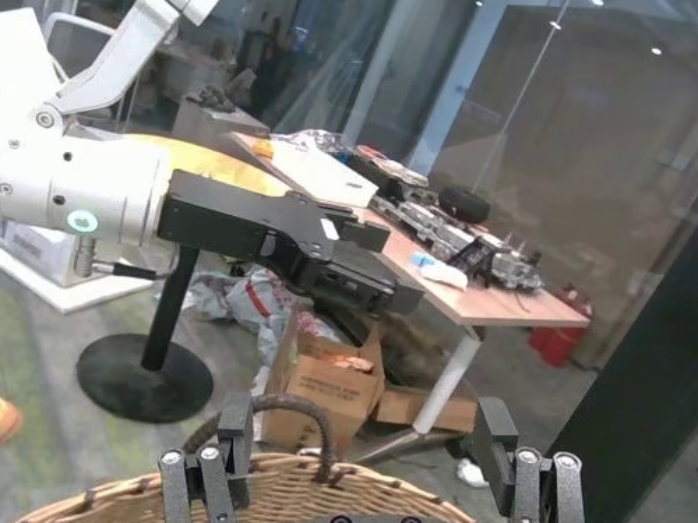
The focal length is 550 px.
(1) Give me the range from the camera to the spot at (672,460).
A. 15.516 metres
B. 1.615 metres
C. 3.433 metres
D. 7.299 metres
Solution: B
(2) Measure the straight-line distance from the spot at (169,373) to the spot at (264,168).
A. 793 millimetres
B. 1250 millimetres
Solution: A
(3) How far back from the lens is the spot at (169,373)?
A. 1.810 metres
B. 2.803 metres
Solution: A
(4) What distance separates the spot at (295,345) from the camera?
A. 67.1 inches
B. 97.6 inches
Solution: A
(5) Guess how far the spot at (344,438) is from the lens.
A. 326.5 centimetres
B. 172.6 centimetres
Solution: B
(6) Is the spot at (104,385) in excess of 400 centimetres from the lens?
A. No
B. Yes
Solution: A
